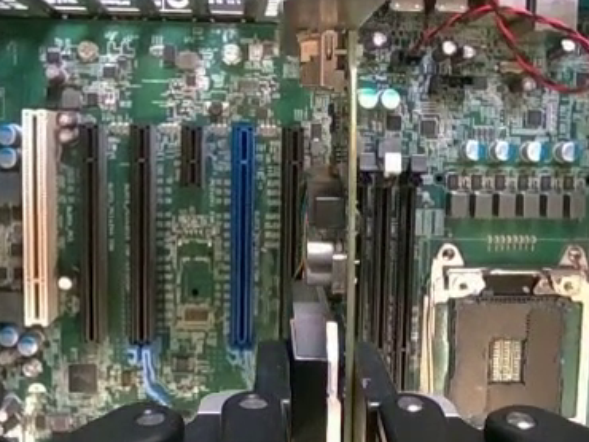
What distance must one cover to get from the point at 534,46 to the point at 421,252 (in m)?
0.099

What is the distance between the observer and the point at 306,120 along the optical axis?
261 mm

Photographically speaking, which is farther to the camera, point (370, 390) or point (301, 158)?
point (301, 158)

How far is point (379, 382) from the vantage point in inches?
5.11

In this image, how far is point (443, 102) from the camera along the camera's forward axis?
264mm

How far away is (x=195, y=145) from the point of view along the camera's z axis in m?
0.250

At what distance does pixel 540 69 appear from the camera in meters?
0.266

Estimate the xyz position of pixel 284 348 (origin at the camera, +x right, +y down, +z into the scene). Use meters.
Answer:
(-0.003, 0.030, 0.148)

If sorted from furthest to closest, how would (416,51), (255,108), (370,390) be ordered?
(255,108)
(416,51)
(370,390)

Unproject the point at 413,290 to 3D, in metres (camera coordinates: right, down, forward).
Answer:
(0.050, 0.029, 0.268)

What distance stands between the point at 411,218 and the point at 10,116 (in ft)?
0.559

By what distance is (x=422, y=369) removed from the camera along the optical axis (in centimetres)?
27.4

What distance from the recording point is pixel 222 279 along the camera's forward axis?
0.265 m

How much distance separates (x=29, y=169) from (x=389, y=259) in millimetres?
150

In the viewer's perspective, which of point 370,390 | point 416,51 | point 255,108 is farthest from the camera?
point 255,108

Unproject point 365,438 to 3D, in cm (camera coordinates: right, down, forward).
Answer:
(1.4, 4.2, 12.3)

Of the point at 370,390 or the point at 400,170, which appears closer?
the point at 370,390

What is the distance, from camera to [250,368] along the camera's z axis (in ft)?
0.876

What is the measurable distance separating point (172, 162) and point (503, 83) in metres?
0.143

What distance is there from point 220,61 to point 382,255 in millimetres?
105

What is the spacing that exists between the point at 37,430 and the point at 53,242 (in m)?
0.082

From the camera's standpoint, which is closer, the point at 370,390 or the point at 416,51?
the point at 370,390

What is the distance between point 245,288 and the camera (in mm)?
258
